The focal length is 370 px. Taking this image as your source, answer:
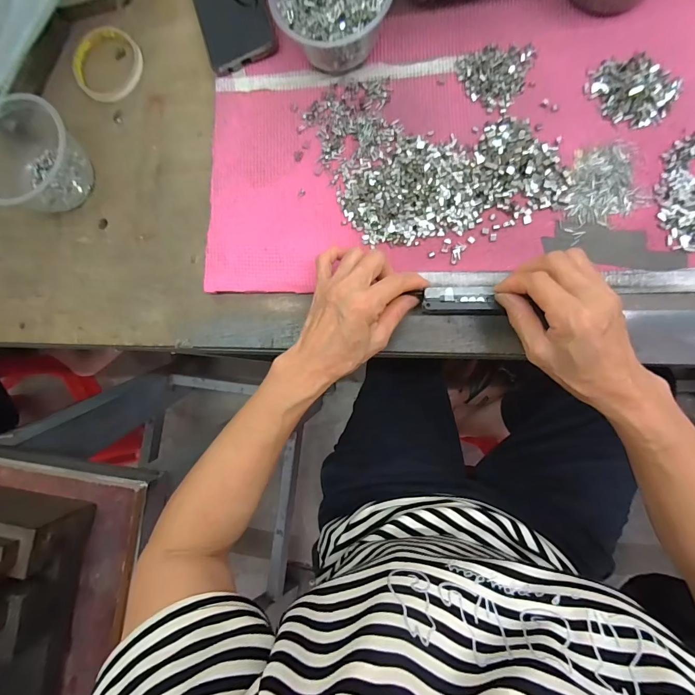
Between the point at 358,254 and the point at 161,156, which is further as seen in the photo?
the point at 161,156

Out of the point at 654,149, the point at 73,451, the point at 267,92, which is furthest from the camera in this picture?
the point at 73,451

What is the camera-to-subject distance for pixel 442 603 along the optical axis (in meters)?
0.24

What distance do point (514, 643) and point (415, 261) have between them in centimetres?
30.2

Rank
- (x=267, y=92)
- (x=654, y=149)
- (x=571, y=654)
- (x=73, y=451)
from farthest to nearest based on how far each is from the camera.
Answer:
(x=73, y=451) > (x=267, y=92) > (x=654, y=149) > (x=571, y=654)

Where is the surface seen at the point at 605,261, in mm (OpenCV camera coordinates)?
(241, -81, 345)

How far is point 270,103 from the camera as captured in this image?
39.7 cm

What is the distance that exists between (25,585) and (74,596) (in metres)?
0.07

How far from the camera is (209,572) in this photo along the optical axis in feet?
1.01

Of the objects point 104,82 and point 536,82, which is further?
point 104,82

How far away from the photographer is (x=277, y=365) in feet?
1.09

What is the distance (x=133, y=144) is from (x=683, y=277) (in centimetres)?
58.2

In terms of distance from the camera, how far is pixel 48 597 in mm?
385

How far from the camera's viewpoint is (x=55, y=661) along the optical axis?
0.40 meters

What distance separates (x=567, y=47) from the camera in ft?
1.18

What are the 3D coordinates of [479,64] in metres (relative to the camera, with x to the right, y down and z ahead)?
(0.131, -0.281, 0.366)

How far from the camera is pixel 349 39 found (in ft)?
1.11

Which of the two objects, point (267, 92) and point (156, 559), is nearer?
point (156, 559)

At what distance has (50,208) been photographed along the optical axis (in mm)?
419

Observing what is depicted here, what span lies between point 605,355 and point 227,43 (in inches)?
23.37

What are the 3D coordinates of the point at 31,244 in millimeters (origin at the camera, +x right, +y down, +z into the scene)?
(-362, -119, 423)

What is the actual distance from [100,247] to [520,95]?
47.4 centimetres

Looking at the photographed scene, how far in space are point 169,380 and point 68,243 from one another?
580mm
